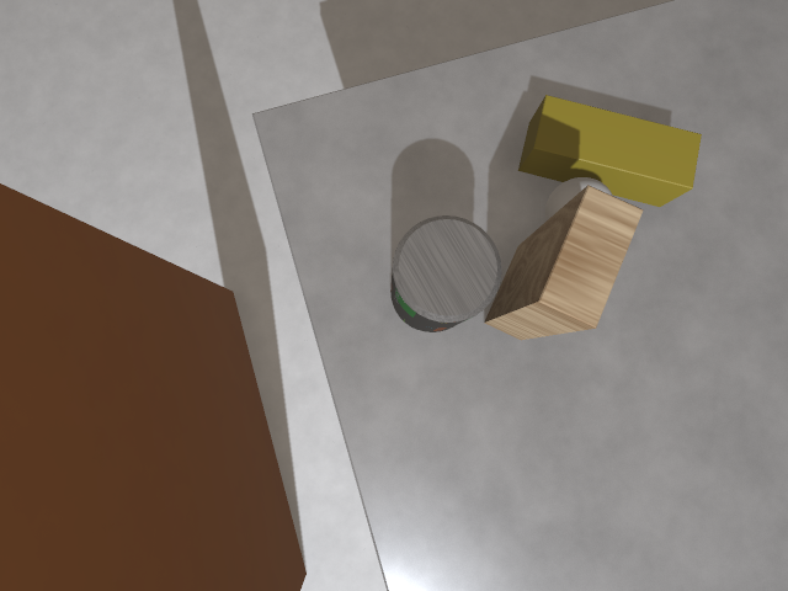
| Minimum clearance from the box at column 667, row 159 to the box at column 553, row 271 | 72 mm |
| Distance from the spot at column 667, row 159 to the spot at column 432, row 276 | 248 mm |
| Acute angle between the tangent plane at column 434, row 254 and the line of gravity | 90° |
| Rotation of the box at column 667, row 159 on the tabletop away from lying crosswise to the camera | 15° |
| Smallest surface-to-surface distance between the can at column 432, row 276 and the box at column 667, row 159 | 108 mm |
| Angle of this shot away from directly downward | 9° |
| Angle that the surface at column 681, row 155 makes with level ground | 0° |
